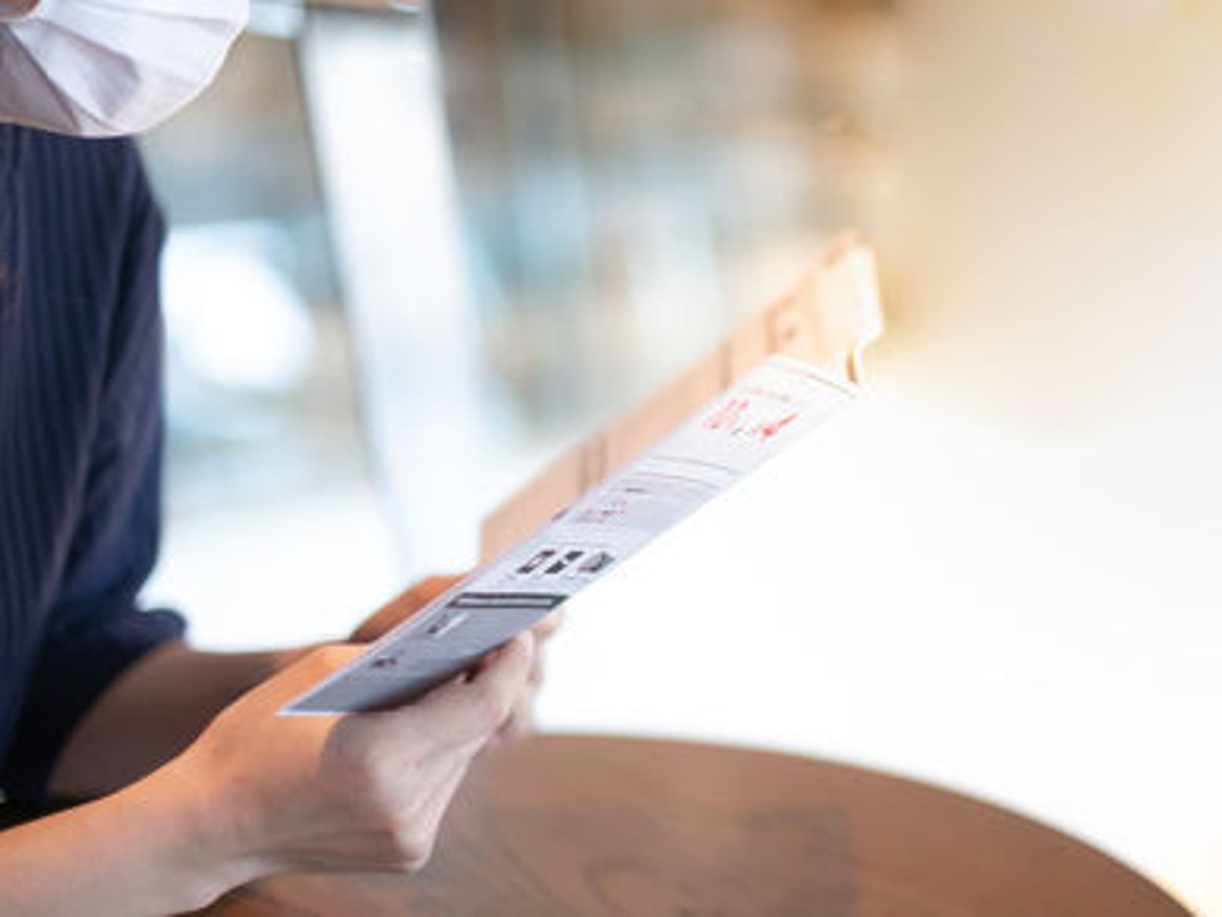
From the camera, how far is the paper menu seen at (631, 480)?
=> Depth: 96.3cm.
